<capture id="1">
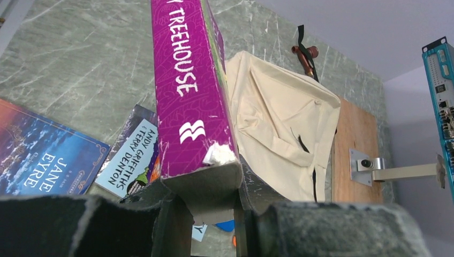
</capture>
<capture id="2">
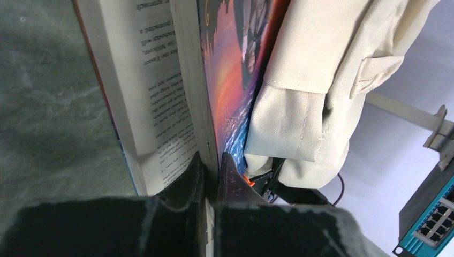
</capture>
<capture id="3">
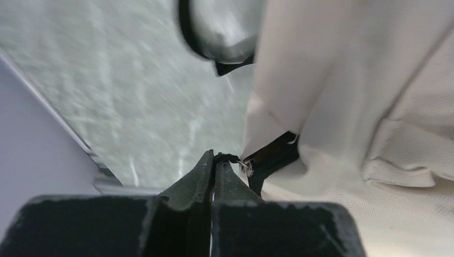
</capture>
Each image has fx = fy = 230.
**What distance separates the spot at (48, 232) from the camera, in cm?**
approx. 3.1 cm

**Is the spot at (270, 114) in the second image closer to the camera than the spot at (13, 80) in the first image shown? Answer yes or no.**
yes

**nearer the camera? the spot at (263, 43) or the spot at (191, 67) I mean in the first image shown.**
the spot at (191, 67)

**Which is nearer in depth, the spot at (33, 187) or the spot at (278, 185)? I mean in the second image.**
the spot at (33, 187)

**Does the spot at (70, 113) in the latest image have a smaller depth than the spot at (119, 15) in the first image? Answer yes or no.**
yes

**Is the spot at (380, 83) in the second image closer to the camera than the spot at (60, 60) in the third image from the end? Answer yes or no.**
yes

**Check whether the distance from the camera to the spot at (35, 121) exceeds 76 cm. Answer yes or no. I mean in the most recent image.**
no

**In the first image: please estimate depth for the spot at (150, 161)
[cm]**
approx. 39.3 cm

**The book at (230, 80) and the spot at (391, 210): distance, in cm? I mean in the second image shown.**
approx. 84.3 cm

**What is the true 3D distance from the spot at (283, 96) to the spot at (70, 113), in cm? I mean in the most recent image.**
approx. 27.7 cm

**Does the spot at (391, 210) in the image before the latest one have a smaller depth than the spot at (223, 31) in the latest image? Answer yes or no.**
no

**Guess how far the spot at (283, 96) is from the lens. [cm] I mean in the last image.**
approx. 18.7 cm

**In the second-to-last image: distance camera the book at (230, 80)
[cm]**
approx. 12.8 cm

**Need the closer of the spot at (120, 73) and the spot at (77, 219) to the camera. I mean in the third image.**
the spot at (77, 219)

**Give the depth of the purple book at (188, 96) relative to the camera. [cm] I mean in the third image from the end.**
approx. 8.0 cm

